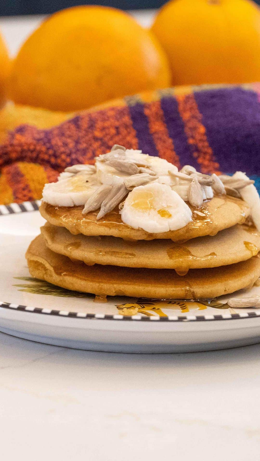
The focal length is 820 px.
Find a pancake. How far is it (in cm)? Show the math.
Position in the image: (115, 227)
Edge pixels: (50, 223), (248, 214)
Size in the image = sqrt((248 - 50)**2 + (223 - 214)**2) = 198 px
True size ~ 6.9 cm
Depth = focal length * true size / size in the image = 820 * 6.9 / 198 = 28.6 cm
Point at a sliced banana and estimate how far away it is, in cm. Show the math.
Position in the image: (155, 209)
Edge pixels: (124, 205), (191, 213)
Size in the image = sqrt((191 - 124)**2 + (213 - 205)**2) = 67 px
True size ~ 2.3 cm
Depth = focal length * true size / size in the image = 820 * 2.3 / 67 = 28.1 cm
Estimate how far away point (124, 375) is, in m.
0.258
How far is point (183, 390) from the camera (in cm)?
25.2
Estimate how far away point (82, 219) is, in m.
0.286
